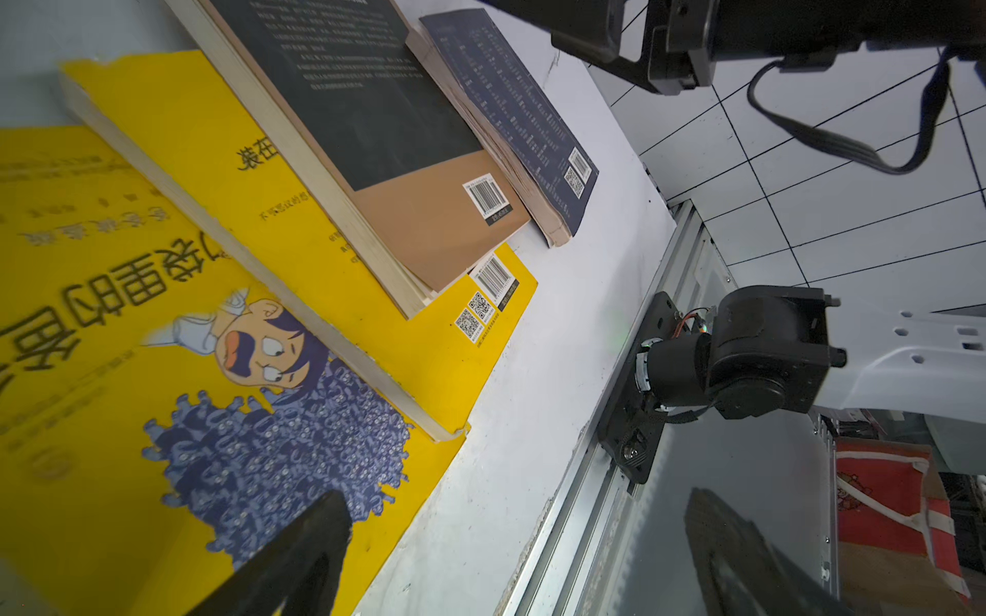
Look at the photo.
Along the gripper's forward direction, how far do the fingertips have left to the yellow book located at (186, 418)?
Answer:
3.3 cm forward.
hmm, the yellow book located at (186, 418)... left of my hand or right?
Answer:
Confirmed: left.
